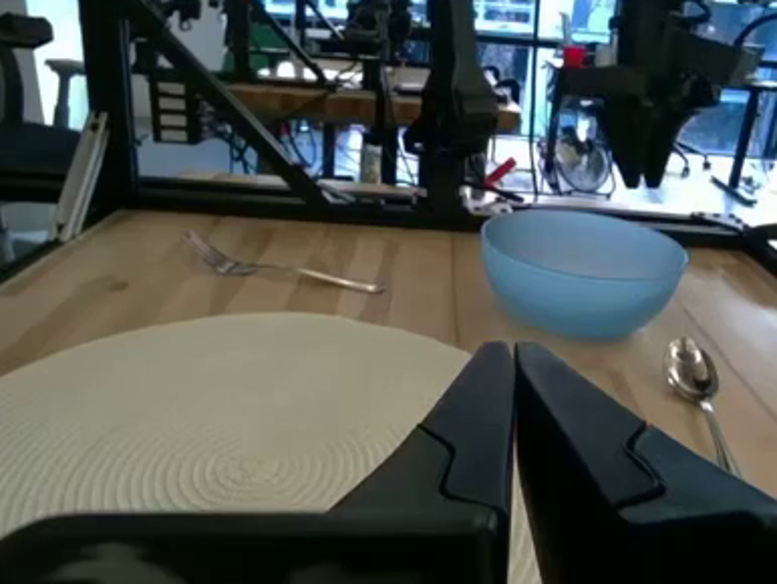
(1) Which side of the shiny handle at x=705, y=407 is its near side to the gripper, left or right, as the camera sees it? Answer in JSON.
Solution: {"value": "left"}
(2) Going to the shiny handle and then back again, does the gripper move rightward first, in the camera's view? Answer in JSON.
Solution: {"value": "yes"}
